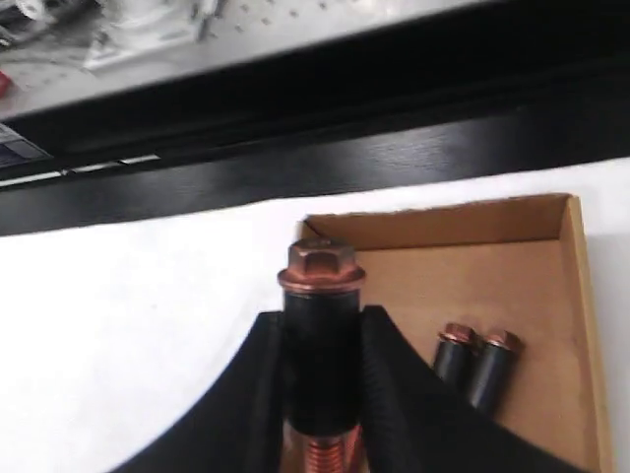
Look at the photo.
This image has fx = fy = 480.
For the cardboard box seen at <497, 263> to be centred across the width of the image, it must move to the left.
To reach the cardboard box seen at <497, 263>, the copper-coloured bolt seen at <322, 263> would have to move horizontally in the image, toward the right.
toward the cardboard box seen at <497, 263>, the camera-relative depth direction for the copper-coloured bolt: farther
